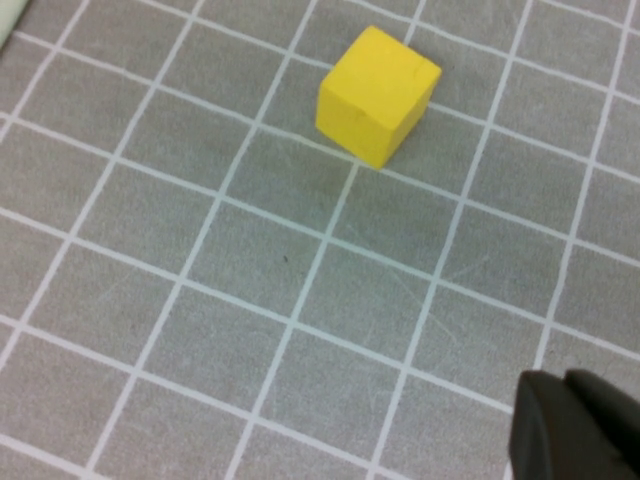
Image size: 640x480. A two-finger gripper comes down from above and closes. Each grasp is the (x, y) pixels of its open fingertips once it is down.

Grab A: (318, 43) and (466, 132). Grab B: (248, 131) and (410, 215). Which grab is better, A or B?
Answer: A

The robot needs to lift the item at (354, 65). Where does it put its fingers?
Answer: [[317, 77], [427, 148]]

